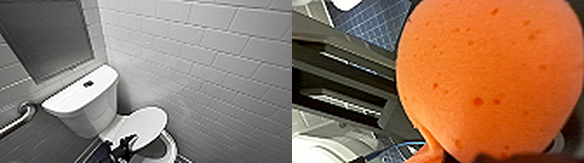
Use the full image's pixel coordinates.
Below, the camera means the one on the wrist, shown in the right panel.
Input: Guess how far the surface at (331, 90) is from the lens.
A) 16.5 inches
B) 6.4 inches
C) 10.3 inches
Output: C
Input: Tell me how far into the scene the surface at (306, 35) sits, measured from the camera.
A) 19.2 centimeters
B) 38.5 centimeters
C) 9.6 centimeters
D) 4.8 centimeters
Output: A
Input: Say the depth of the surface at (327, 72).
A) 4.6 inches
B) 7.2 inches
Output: B
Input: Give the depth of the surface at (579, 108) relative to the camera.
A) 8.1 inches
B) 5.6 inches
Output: A
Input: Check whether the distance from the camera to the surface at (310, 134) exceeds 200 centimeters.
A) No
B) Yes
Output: A
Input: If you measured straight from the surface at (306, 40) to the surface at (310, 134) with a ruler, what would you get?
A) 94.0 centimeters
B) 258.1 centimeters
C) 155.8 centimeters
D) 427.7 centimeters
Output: A
